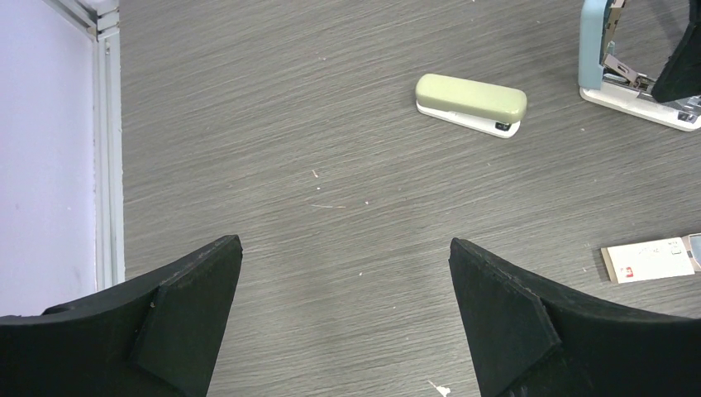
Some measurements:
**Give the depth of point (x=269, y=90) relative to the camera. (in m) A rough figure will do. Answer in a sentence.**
Point (x=269, y=90) appears at a camera distance of 0.43 m.

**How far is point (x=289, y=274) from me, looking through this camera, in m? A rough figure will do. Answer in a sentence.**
The camera is separated from point (x=289, y=274) by 0.37 m.

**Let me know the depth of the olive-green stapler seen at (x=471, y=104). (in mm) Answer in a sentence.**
The olive-green stapler seen at (x=471, y=104) lies at roughly 331 mm from the camera.

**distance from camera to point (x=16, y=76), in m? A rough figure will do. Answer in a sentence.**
The estimated depth of point (x=16, y=76) from the camera is 0.44 m.

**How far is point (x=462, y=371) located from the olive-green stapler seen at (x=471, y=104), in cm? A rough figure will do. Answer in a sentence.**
Going straight from point (x=462, y=371) to the olive-green stapler seen at (x=471, y=104) covers 24 cm.

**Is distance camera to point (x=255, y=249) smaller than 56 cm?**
Yes.

